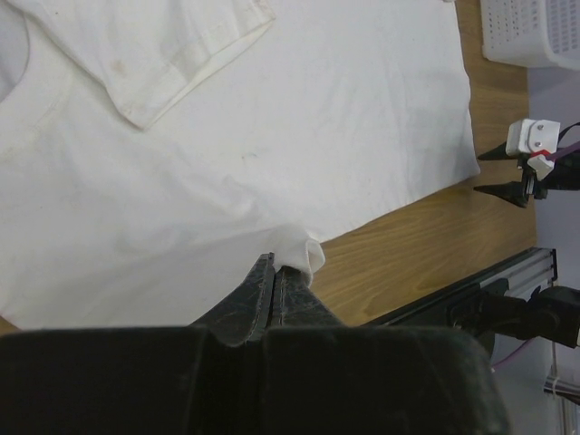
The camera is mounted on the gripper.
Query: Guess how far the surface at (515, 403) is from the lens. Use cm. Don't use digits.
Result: sixty-nine centimetres
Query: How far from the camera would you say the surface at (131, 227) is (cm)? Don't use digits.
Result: twenty-seven centimetres
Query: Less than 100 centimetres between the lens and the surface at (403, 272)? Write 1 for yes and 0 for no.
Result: 1
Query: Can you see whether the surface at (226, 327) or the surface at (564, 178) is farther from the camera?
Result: the surface at (564, 178)
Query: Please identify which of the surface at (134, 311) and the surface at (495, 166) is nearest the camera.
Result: the surface at (134, 311)
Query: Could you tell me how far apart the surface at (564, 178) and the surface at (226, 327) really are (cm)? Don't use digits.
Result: fifty-two centimetres
